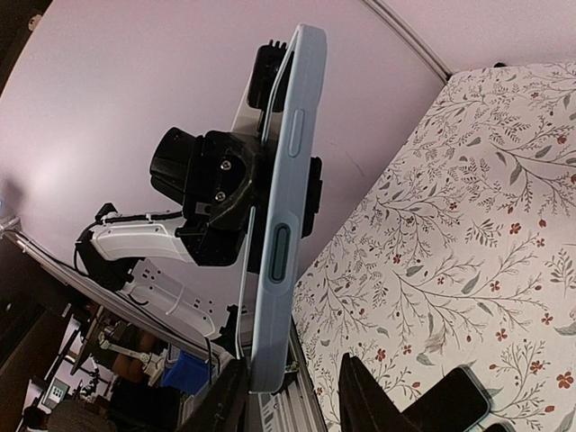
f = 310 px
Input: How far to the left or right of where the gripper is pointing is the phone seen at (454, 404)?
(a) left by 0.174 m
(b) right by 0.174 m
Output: b
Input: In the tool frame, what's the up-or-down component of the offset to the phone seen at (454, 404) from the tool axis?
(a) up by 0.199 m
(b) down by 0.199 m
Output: b
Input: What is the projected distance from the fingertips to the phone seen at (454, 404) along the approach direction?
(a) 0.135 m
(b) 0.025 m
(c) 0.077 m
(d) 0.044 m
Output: c
